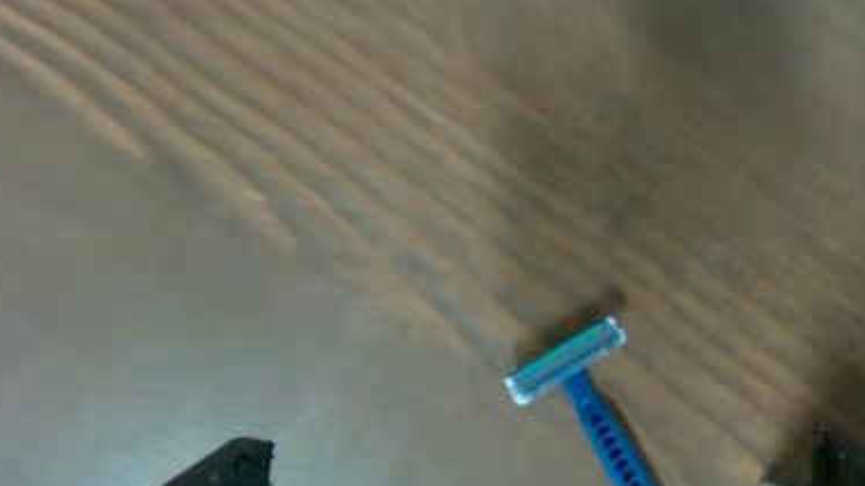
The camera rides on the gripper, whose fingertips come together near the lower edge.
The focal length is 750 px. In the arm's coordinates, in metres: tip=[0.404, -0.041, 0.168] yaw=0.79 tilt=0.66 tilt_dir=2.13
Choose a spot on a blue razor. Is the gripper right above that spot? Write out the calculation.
Blue razor: at (555, 369)
Where the gripper would land: (433, 395)
Gap right in the image: about 0.040 m
Gap up in the image: about 0.009 m
Image right, in the arm's axes = (cos(yaw), sin(yaw)) = (cos(0.79), sin(0.79)) = (0.704, 0.710)
Image up, in the arm's axes = (-sin(yaw), cos(yaw)) = (-0.710, 0.704)
Move = gap right * image right + gap up * image up = 0.040 * (0.704, 0.710) + 0.009 * (-0.710, 0.704) = (0.022, 0.035) m
Target = tip + move = (0.404, -0.041) + (0.022, 0.035) = (0.426, -0.006) m
Distance to move = sqrt(0.022^2 + 0.035^2) = 0.041 m
Lined up (within 0.02 m)? 0.041 >= 0.02, so no
